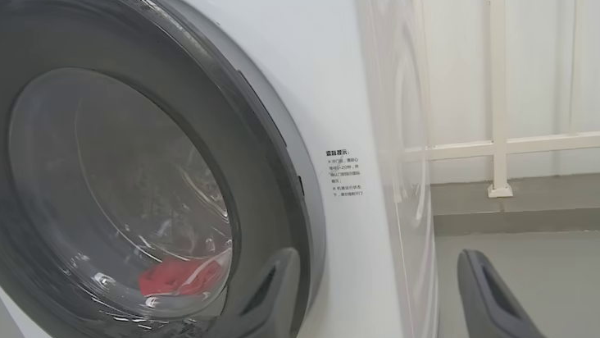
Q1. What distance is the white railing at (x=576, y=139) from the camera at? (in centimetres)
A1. 96.3 cm

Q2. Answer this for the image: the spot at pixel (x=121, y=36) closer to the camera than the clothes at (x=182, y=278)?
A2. Yes

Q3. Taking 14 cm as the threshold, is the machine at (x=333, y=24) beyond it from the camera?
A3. Yes

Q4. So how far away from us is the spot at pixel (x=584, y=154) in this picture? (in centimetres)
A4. 106.9 cm

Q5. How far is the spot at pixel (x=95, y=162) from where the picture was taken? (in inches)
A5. 21.5 in

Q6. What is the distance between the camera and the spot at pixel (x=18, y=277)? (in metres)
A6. 0.535 m

